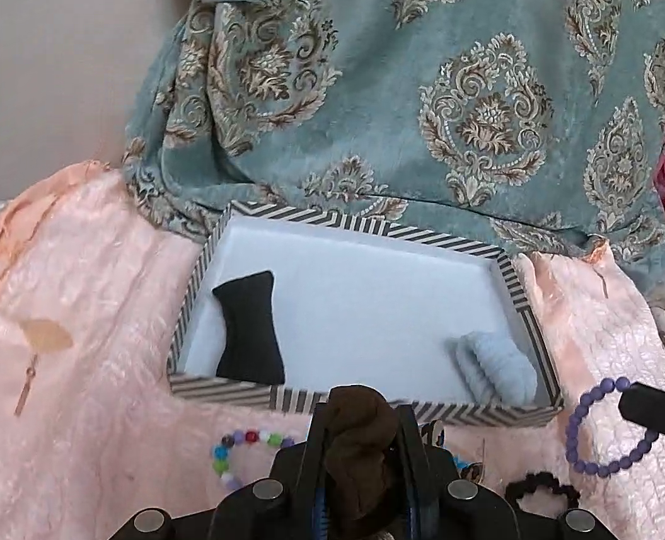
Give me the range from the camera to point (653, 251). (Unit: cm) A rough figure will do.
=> 56
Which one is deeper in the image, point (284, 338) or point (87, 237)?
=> point (87, 237)
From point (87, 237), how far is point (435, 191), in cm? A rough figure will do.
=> 44
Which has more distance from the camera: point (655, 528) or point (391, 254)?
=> point (391, 254)
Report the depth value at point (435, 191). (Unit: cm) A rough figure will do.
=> 50
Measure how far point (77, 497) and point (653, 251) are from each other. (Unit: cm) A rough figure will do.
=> 89
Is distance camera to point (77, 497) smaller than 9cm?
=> no
